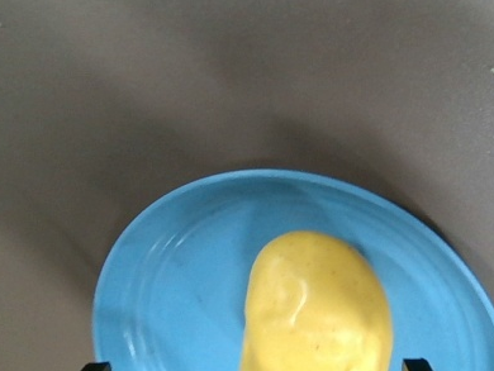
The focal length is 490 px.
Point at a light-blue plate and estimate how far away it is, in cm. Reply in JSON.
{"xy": [170, 290], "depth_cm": 24.5}
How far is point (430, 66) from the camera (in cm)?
19.3
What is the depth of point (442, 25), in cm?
18.8
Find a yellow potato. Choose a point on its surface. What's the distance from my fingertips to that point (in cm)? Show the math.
Where the fingertips would meet: at (258, 370), depth: about 16.4 cm
Yellow potato: at (317, 342), depth: about 18.1 cm
Forward = object depth - fingertip depth = 18.1 - 16.4 = 1.7 cm
Right of the fingertips: about 2.1 cm
Down from the fingertips: about -0.4 cm
Straight-line distance = sqrt(forward^2 + right^2 + down^2) = sqrt(1.7^2 + 2.1^2 + (-0.4)^2) = 2.7 cm
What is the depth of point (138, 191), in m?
0.244
